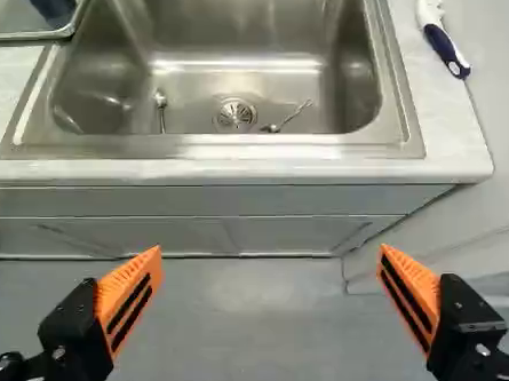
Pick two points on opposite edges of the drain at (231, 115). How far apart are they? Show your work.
True size ≈ 10.1 cm
Edge pixels: (216, 115), (256, 115)
Size in pixels = 256 - 216 = 40 px
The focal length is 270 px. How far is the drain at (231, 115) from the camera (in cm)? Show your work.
Distance = focal length * true size / size in pixels = 270 * 10.1 / 40 = 68.2 cm
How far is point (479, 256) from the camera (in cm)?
42.3
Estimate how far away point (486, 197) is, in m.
0.405
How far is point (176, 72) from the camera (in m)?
0.718
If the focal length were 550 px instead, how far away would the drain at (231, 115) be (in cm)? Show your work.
Distance = focal length * true size / size in pixels = 550 * 10.1 / 40 = 138.9 cm
